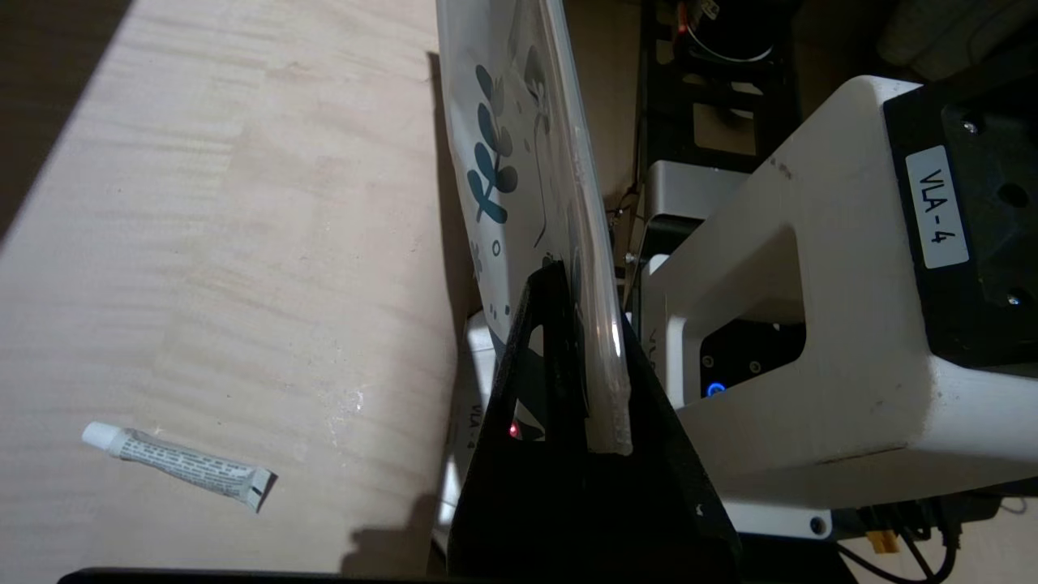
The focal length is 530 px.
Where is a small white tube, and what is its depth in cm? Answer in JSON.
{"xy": [182, 466], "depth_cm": 20.6}
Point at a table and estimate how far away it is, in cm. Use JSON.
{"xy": [243, 243], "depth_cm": 25.3}
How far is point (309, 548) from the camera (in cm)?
21.7
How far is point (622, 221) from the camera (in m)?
0.50
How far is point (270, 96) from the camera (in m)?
0.28
